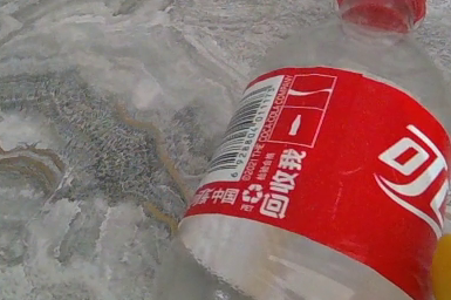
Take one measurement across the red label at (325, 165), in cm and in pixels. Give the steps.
True size ≈ 5.4 cm
Opposite edges: (229, 125), (442, 214)
Size in the image = √((442 − 229)² + (214 − 125)²) = 231 px
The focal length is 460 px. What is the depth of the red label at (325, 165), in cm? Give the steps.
Distance = focal length × true size ÷ size in the image = 460 × 5.4 ÷ 231 = 10.8 cm
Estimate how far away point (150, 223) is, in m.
0.156
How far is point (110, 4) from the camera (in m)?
0.224
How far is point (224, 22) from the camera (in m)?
0.214
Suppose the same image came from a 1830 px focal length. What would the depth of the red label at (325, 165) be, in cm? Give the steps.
Distance = focal length × true size ÷ size in the image = 1830 × 5.4 ÷ 231 = 42.8 cm
